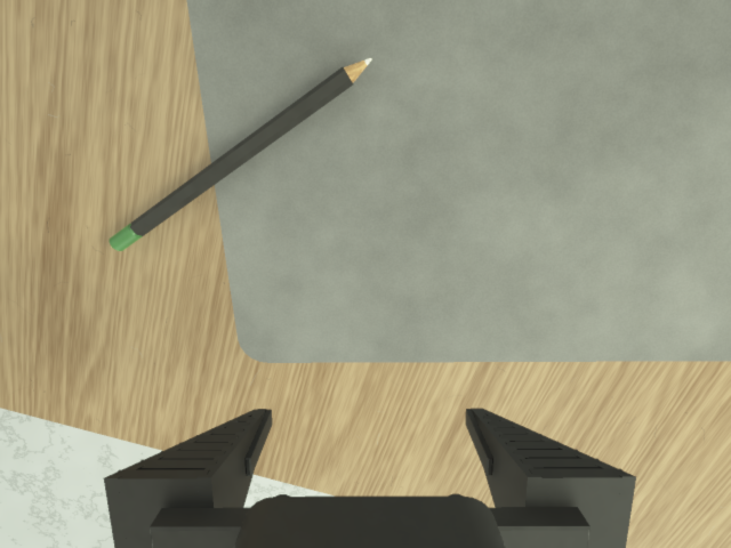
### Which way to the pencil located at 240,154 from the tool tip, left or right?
left

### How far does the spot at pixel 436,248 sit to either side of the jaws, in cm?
right: 3.2 cm

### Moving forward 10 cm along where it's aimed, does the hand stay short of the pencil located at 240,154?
no

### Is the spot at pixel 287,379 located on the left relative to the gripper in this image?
yes

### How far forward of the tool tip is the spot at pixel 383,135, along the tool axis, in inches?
2.5 in

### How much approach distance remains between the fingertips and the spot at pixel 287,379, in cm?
8.2 cm

